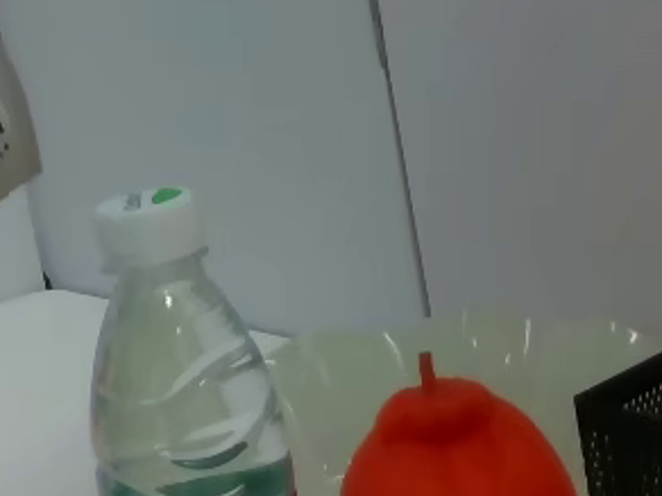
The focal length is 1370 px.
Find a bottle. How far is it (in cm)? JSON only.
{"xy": [189, 438], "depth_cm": 40.0}
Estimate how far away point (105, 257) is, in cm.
41.1
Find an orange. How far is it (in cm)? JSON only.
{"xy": [454, 474], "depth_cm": 48.3}
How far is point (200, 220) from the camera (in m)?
0.413
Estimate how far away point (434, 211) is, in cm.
70.3
